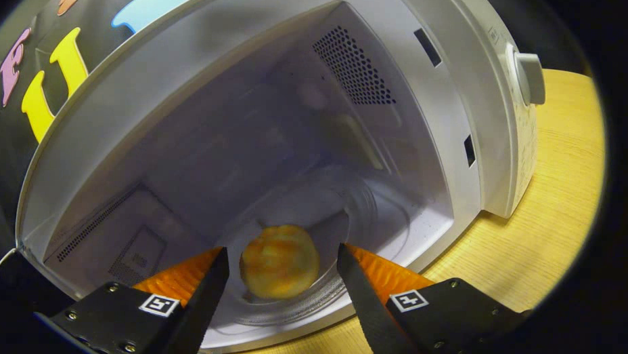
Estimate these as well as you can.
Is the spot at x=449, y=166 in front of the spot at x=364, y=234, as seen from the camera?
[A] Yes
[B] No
[A] Yes
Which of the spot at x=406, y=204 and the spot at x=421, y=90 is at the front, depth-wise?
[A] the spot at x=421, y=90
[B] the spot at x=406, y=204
[A] the spot at x=421, y=90
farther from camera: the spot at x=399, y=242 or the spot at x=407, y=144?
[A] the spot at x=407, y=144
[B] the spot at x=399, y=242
[B] the spot at x=399, y=242
